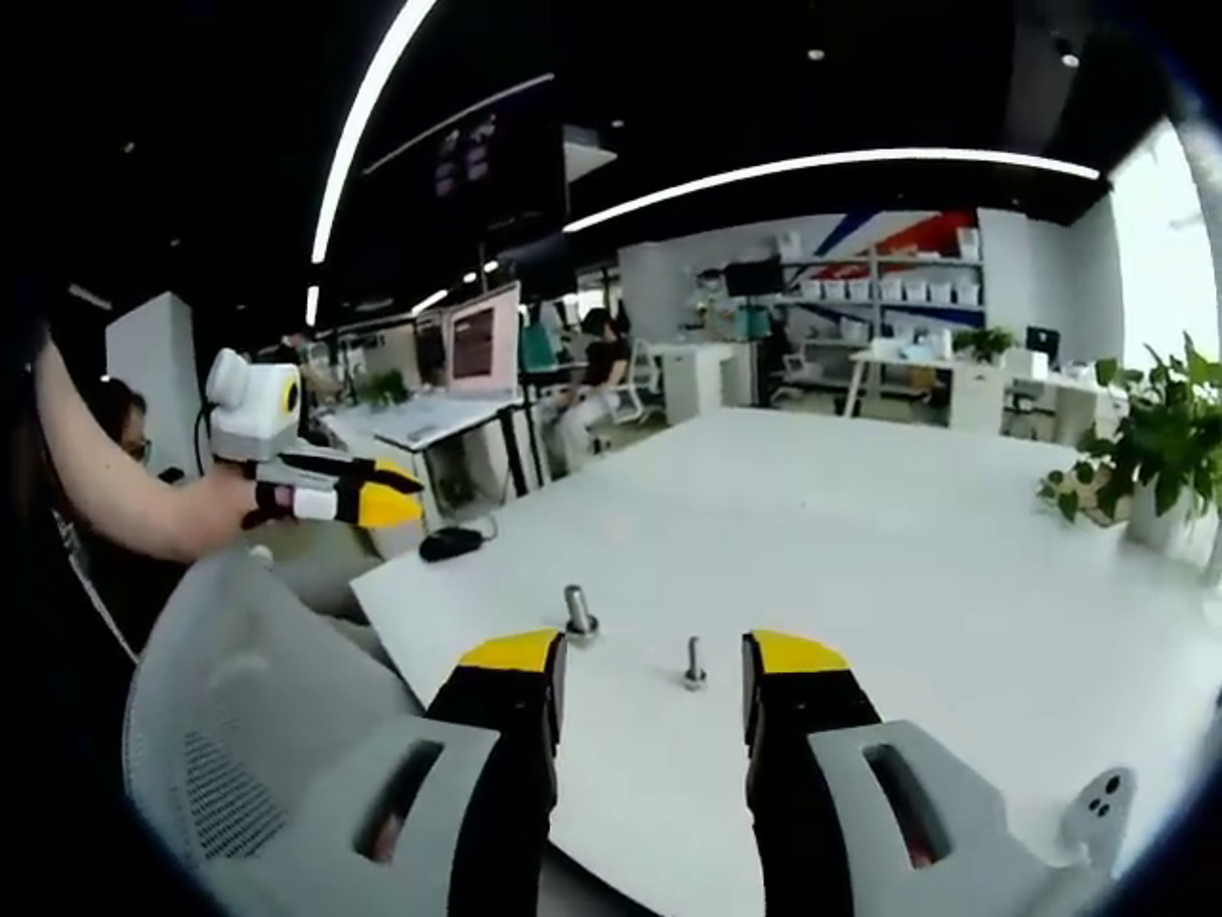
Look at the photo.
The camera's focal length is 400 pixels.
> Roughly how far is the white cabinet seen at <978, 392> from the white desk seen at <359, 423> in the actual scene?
About 422.5 cm apart.
